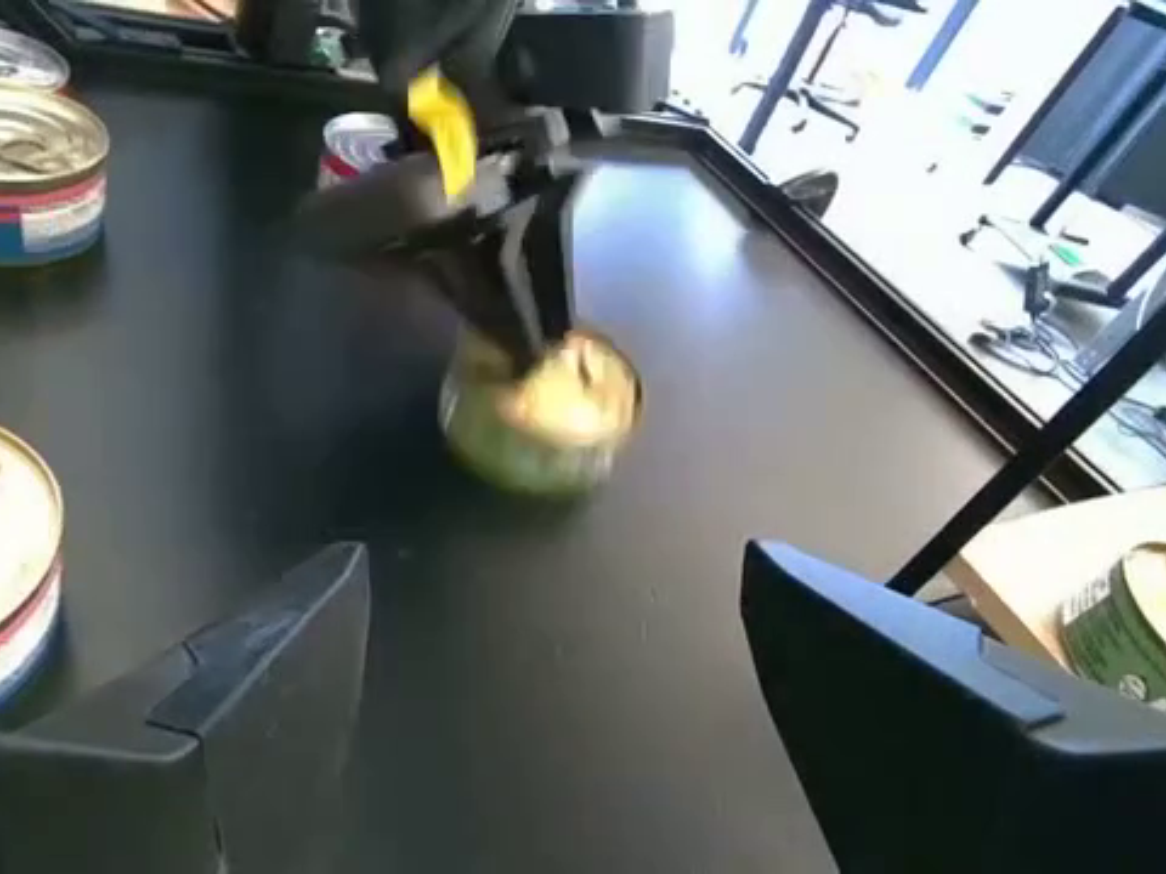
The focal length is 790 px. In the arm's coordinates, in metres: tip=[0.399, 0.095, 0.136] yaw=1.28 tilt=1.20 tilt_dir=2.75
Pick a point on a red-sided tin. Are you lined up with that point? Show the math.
Red-sided tin: pixel (355, 146)
Going straight down, the gripper lands: below the picture
Offset right in the picture: about -0.059 m
Offset up in the picture: about 0.363 m
Picture right, in the arm's axes = (cos(yaw), sin(yaw)) = (cos(1.28), sin(1.28)) = (0.287, 0.958)
Picture up, in the arm's axes = (-sin(yaw), cos(yaw)) = (-0.958, 0.287)
Move = offset right * picture right + offset up * picture up = -0.059 * (0.287, 0.958) + 0.363 * (-0.958, 0.287) = (-0.365, 0.048) m
New position = tip + move = (0.399, 0.095) + (-0.365, 0.048) = (0.034, 0.143) m
Length of the move = sqrt((-0.365)^2 + 0.048^2) = 0.368 m
Lined up (within 0.02 m)? 0.368 >= 0.02, so no
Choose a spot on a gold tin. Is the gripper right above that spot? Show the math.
Gold tin: pixel (545, 416)
Going straight down, the gripper lands: below the picture
Offset right in the picture: about 0.041 m
Offset up in the picture: about 0.167 m
Picture right, in the arm's axes = (cos(yaw), sin(yaw)) = (cos(1.28), sin(1.28)) = (0.287, 0.958)
Picture up, in the arm's axes = (-sin(yaw), cos(yaw)) = (-0.958, 0.287)
Move = offset right * picture right + offset up * picture up = 0.041 * (0.287, 0.958) + 0.167 * (-0.958, 0.287) = (-0.148, 0.087) m
New position = tip + move = (0.399, 0.095) + (-0.148, 0.087) = (0.251, 0.182) m
Length of the move = sqrt((-0.148)^2 + 0.087^2) = 0.172 m
Lined up (within 0.02 m)? 0.172 >= 0.02, so no
